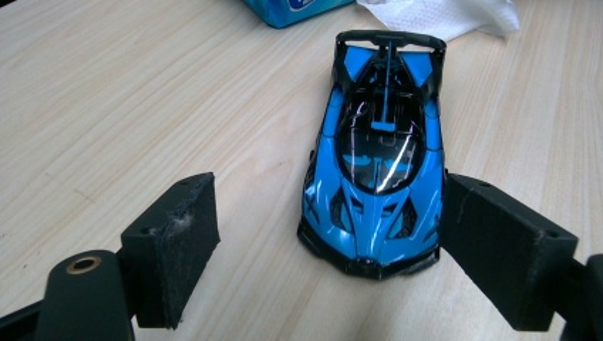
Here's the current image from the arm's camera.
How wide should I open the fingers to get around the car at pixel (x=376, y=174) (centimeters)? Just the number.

6.3

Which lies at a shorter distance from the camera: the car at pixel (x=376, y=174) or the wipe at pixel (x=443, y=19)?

car

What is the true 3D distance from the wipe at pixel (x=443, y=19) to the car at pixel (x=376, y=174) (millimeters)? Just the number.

184

